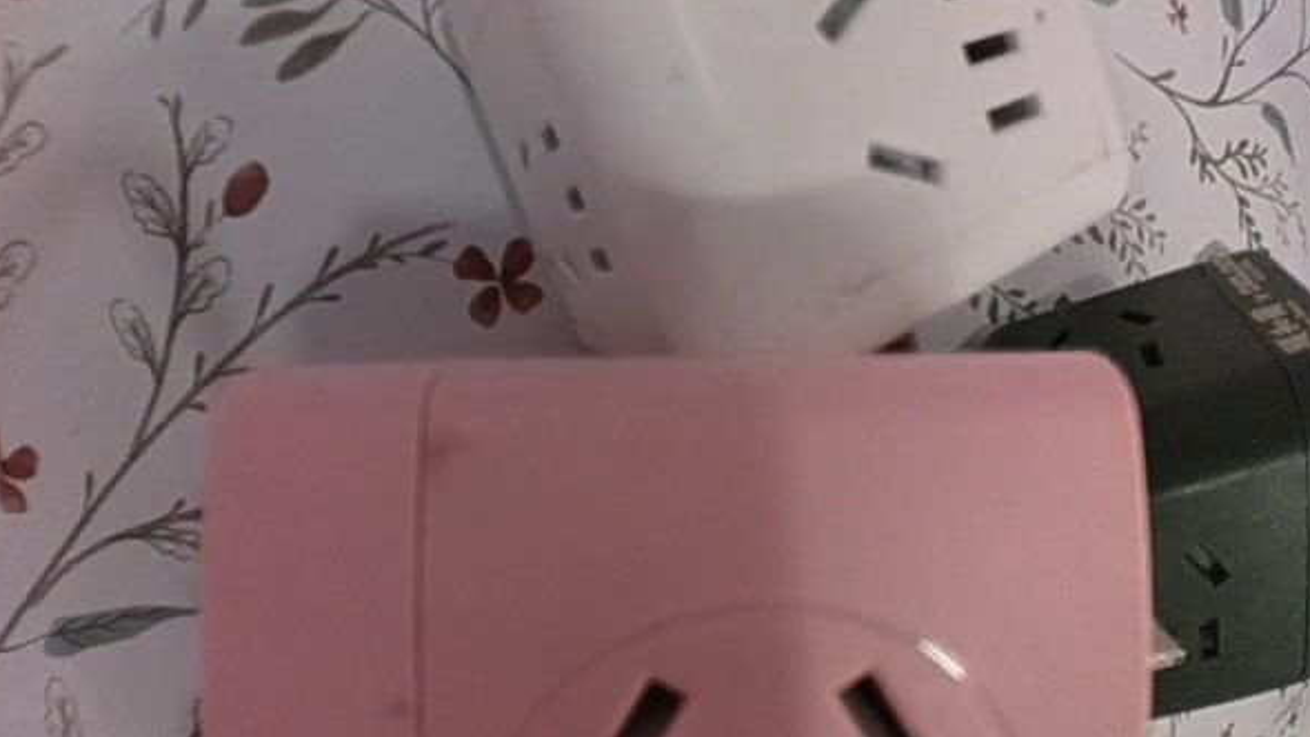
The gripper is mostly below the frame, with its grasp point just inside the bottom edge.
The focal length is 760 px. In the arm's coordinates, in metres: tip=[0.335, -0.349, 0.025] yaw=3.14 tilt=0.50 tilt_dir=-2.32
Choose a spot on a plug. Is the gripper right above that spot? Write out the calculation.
Plug: pixel (780, 56)
Spot straight below the gripper: (625, 656)
Error right in the picture ≈ -0.005 m (measured in the arm's xy plane; from this camera angle, the point appears right of the landing spot)
Error up in the picture ≈ 0.076 m
Picture right, in the arm's axes = (cos(yaw), sin(yaw)) = (cos(3.14), sin(3.14)) = (-1.000, 0.002)
Picture up, in the arm's axes = (-sin(yaw), cos(yaw)) = (-0.002, -1.000)
Move = error right × picture right + error up × picture up = -0.005 × (-1.000, 0.002) + 0.076 × (-0.002, -1.000) = (0.005, -0.076) m
Target = tip + move = (0.335, -0.349) + (0.005, -0.076) = (0.340, -0.425) m
Length of the move = √(0.005² + (-0.076)²) = 0.076 m
Lined up (within 0.02 m)? 0.076 ≥ 0.02, so no
